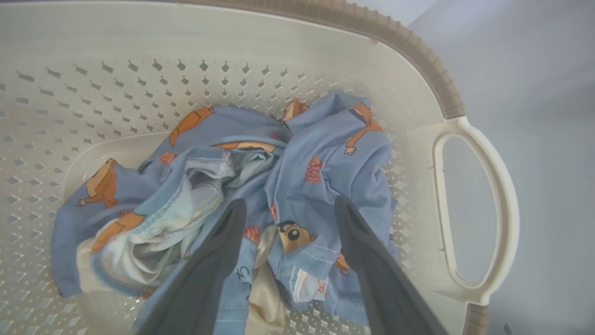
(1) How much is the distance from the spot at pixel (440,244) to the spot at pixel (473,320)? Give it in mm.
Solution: 50
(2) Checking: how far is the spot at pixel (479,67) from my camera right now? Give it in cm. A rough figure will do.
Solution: 35
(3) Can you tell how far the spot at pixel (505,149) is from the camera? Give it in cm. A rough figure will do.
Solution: 35
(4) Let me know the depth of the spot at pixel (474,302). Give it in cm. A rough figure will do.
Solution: 15
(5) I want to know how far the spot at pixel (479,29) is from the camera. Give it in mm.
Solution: 364
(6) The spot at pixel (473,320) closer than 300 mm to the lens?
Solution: yes
